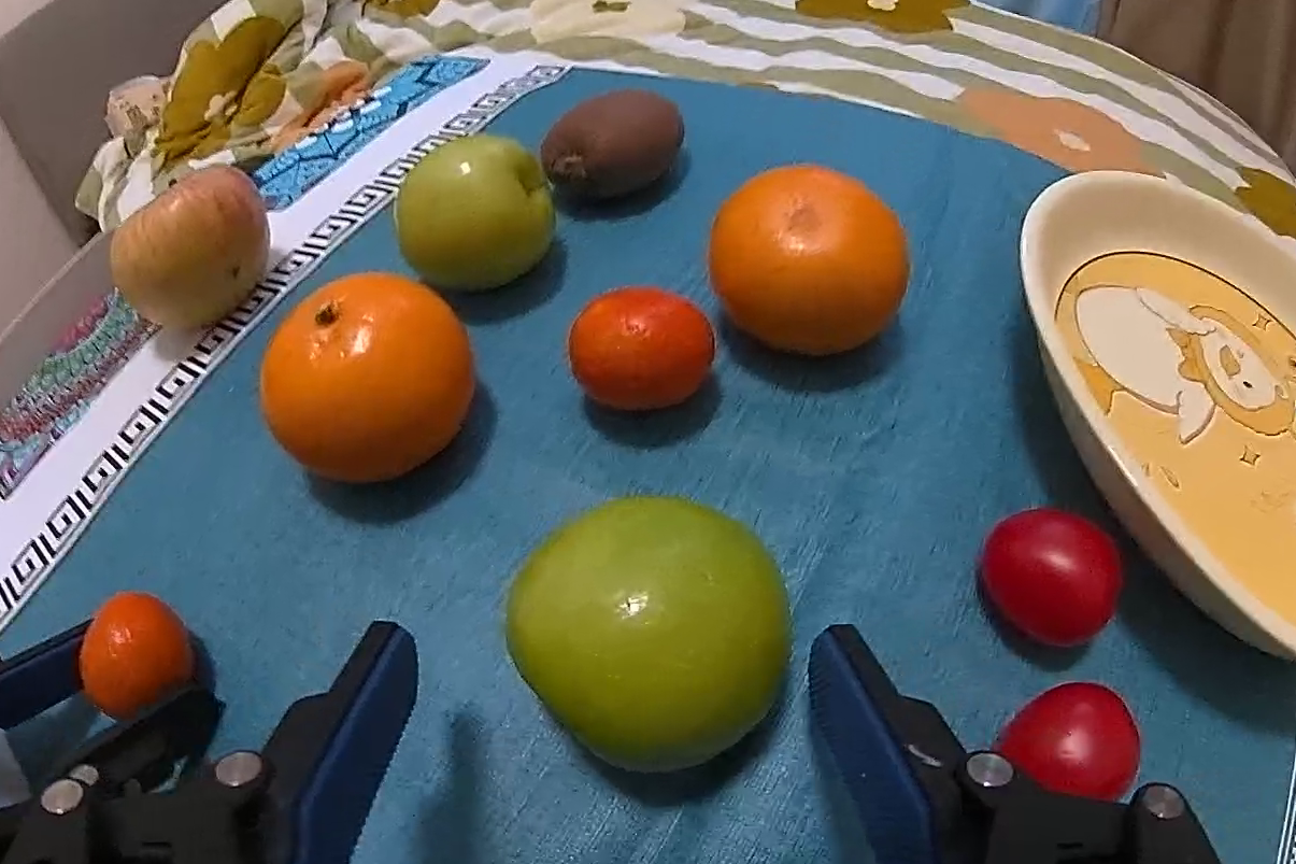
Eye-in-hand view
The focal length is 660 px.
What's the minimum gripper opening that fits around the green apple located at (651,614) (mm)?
That'd be about 47 millimeters.
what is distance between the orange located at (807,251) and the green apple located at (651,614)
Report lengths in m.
Around 0.104 meters.
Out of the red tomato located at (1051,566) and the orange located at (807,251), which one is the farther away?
It's the orange.
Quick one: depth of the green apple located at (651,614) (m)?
Its depth is about 0.104 meters.
